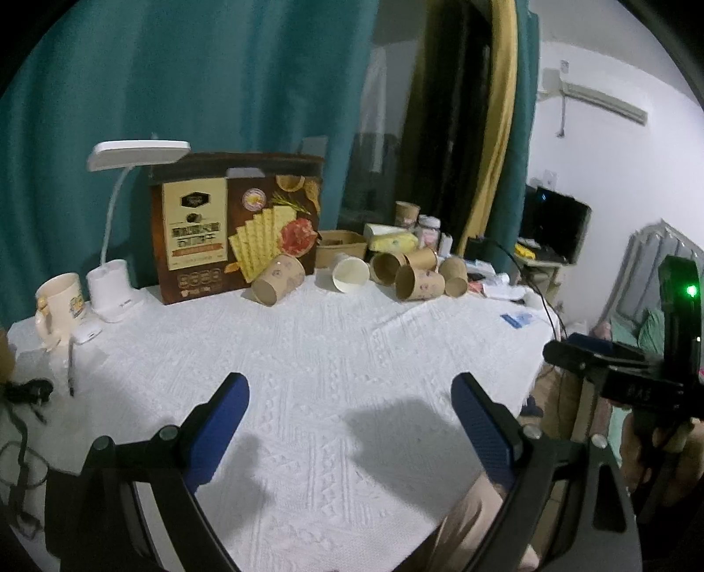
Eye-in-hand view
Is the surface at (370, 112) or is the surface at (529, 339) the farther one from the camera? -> surface at (370, 112)
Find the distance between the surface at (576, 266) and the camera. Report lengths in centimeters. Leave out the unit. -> 171.1
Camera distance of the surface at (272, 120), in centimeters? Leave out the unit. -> 50.5
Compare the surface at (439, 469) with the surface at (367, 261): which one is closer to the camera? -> surface at (439, 469)
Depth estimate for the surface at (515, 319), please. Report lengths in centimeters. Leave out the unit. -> 53.9
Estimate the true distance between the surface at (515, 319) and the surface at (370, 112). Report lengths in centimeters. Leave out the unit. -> 146.2
